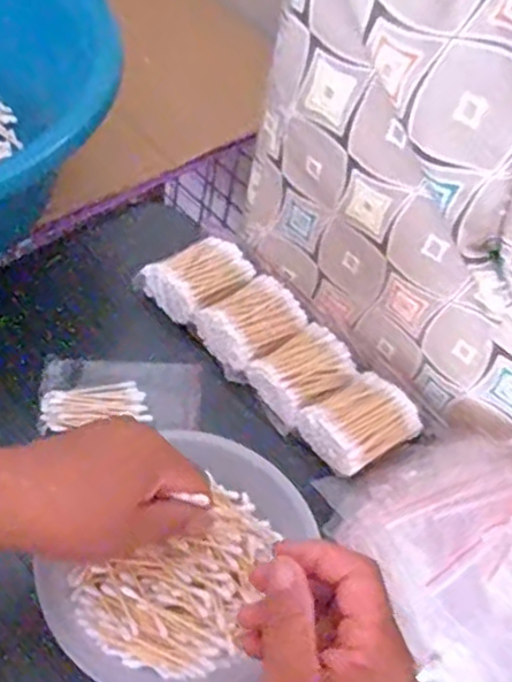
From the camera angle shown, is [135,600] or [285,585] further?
[135,600]

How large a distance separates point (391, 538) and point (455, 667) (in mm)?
87

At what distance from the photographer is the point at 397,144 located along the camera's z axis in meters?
0.485

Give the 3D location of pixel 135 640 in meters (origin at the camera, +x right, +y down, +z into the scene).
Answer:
(-0.069, 0.173, 0.388)

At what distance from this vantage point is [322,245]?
0.571m

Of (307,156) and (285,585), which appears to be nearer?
(285,585)

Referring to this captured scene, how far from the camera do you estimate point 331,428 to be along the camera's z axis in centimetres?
52.1

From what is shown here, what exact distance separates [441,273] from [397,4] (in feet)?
0.528

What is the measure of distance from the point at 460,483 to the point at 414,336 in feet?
0.375

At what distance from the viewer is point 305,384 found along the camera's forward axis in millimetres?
550

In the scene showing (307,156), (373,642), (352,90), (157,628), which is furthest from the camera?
(307,156)

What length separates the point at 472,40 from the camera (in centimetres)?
41.4

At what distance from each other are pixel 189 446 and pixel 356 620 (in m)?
0.189

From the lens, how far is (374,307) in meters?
0.561

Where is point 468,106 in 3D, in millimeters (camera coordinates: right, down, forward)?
(109, -119, 423)

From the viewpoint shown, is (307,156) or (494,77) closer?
(494,77)

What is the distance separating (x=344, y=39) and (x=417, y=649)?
1.218ft

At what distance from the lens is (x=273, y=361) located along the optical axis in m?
0.559

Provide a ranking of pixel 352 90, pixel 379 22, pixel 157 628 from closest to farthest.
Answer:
pixel 157 628 < pixel 379 22 < pixel 352 90

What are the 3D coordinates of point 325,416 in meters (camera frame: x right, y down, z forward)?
(0.048, 0.057, 0.523)

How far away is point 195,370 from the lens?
57.0cm

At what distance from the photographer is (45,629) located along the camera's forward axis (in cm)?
38.8

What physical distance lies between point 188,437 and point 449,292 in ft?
0.649
